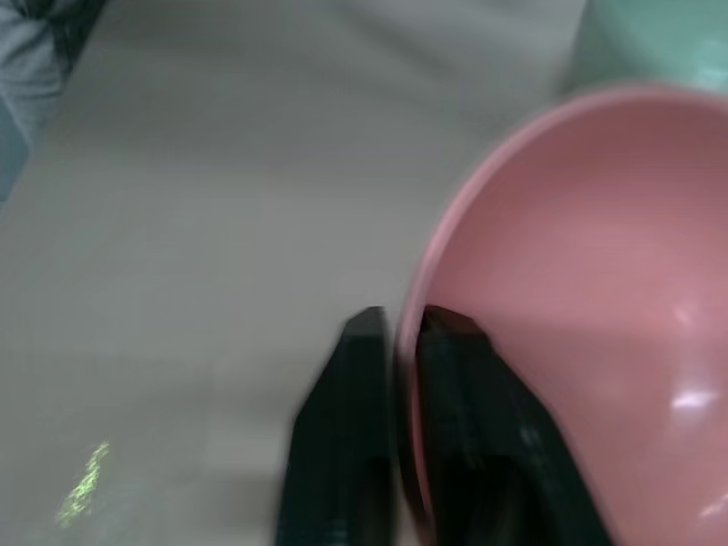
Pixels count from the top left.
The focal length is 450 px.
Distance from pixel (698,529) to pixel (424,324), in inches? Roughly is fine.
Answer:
4 inches
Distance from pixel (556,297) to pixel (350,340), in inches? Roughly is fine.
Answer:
3 inches
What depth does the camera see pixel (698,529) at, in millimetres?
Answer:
122 millimetres
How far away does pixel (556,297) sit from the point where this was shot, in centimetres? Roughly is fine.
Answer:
12 centimetres
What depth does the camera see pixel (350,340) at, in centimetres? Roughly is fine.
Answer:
8 centimetres
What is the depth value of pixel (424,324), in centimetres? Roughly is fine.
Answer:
8 centimetres
